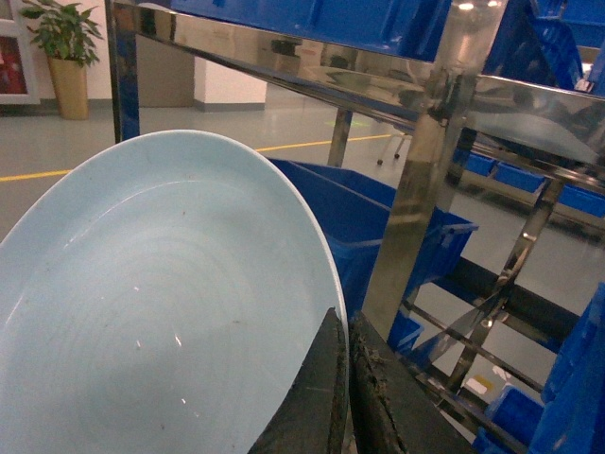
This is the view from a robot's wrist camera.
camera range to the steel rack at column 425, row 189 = 32 centimetres
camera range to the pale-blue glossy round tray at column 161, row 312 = 15 centimetres
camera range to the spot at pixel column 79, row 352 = 15 centimetres
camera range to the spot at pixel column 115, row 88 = 81 centimetres
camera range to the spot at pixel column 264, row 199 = 14 centimetres
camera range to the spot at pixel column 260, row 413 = 12 centimetres
